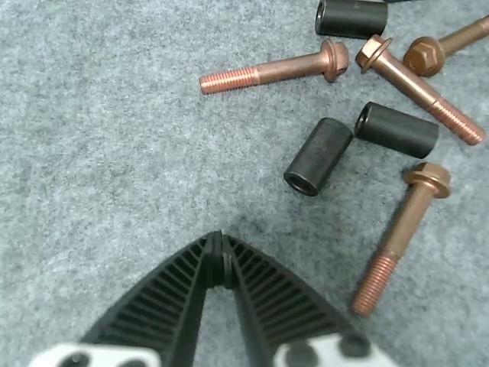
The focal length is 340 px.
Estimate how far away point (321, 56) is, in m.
0.17
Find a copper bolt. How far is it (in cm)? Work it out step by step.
Location: (429, 180)
Edge pixels: (361, 282), (439, 165)
Size in pixels = sqrt((439 - 361)**2 + (282 - 165)**2) = 141 px
Real size ~ 6.3 cm
Distance = focal length * real size / size in pixels = 340 * 6.3 / 141 = 15.2 cm
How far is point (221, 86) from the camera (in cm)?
17.4
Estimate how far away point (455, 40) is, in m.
0.18
